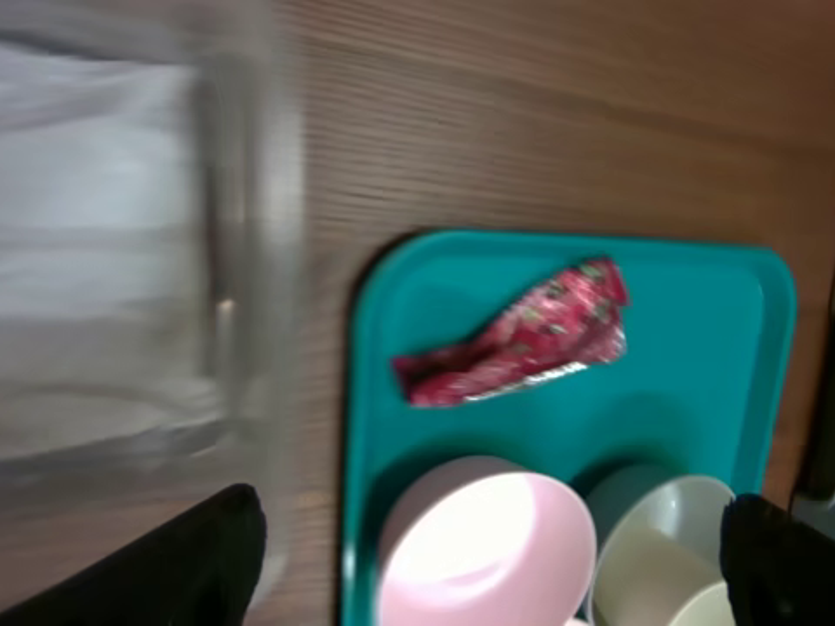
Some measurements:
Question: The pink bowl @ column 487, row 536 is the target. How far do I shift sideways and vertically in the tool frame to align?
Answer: Left by 0.4 cm and down by 18.6 cm

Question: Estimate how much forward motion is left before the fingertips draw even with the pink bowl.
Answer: Around 16.5 cm

